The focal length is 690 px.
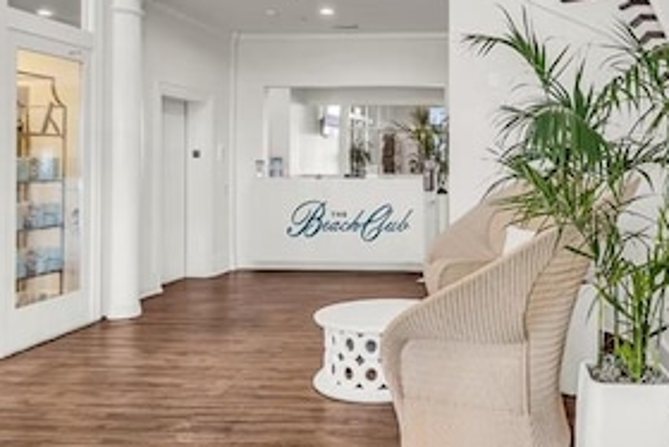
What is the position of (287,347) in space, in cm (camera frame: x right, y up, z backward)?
(-27, -81, -491)

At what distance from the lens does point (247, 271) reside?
8441 mm

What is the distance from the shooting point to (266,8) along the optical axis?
686 centimetres

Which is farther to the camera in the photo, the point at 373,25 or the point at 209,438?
the point at 373,25

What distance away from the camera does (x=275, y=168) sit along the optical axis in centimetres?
913

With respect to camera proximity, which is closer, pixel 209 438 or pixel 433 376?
pixel 433 376

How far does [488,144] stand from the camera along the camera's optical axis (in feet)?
17.8

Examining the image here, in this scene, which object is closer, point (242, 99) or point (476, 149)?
point (476, 149)

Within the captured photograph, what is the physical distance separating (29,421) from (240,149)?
509 centimetres

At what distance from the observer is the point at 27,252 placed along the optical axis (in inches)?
211

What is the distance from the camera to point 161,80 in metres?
7.05

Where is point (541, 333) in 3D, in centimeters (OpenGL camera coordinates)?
(83, -43, -270)

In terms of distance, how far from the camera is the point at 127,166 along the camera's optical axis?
5978 mm

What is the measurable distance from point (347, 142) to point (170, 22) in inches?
206

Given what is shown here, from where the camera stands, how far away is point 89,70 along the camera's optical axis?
569 centimetres

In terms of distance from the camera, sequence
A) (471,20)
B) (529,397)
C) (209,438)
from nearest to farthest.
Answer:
(529,397)
(209,438)
(471,20)

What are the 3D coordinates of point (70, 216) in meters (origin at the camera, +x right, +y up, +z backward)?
(-1.90, 0.09, -5.71)

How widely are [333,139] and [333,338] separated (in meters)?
8.34

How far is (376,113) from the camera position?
12204mm

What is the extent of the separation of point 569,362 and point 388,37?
17.7 feet

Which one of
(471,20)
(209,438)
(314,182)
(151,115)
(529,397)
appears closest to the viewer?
(529,397)

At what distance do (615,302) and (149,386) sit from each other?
2.93 metres

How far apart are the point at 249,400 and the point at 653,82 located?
2.70 m
